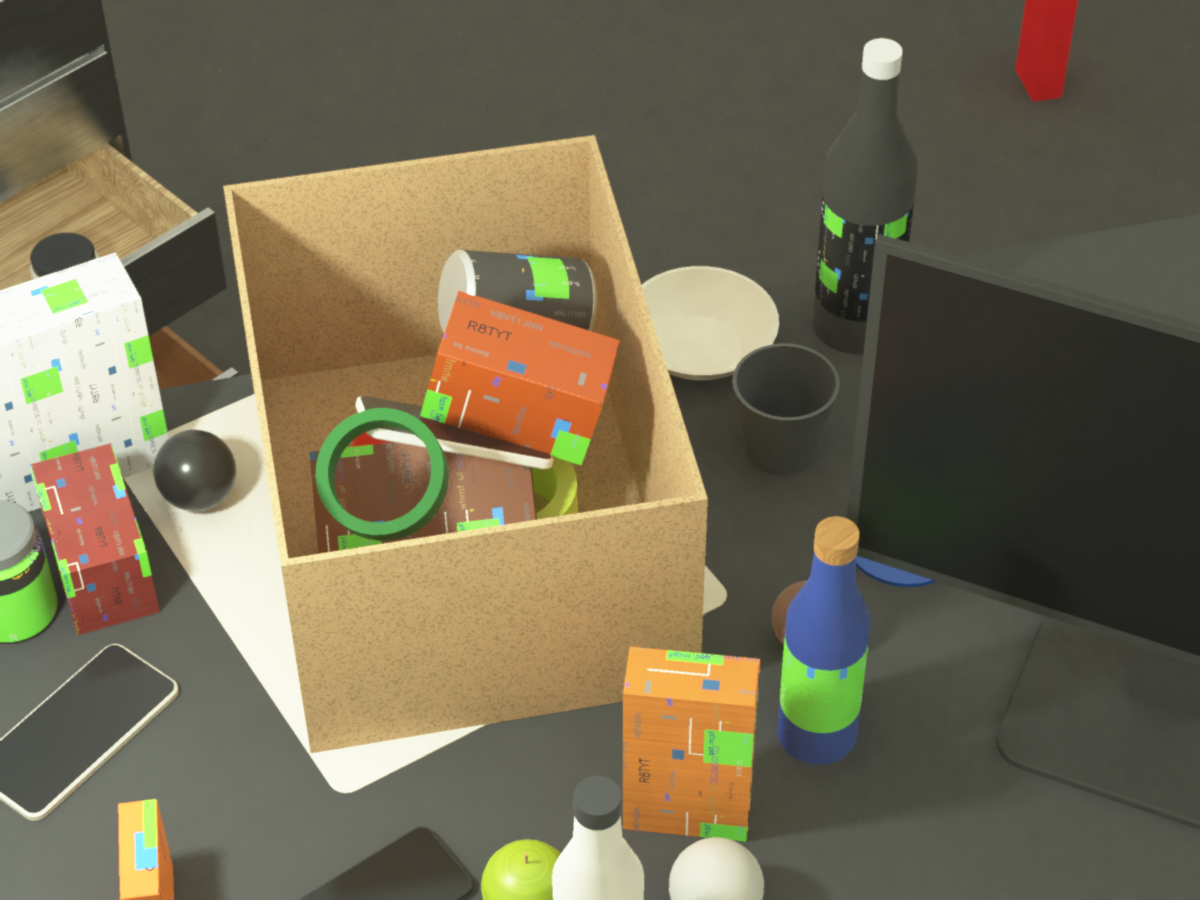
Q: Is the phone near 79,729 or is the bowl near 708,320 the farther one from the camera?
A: the bowl
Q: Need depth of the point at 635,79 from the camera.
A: 3.72 metres
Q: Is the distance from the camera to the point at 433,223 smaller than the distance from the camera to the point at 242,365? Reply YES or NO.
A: YES
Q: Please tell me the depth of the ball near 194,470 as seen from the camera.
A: 1.96 metres
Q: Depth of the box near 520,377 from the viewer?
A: 1.81 metres
